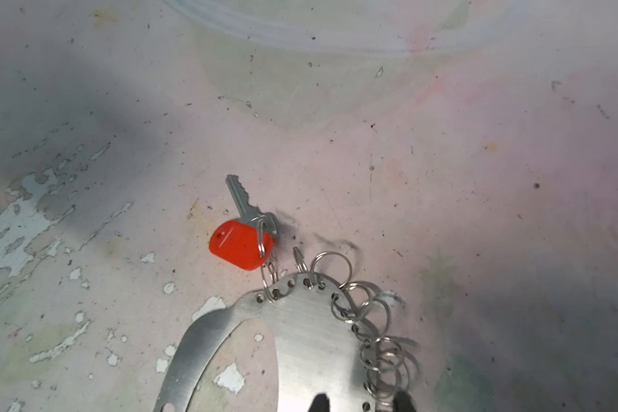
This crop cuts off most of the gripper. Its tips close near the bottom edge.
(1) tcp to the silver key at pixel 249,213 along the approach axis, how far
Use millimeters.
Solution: 113mm.
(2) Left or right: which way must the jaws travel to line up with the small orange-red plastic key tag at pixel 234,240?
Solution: Left.
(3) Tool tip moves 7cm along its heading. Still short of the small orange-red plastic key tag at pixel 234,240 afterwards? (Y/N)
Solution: Y.
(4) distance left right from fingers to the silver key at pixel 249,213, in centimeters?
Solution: Left: 6.6cm.
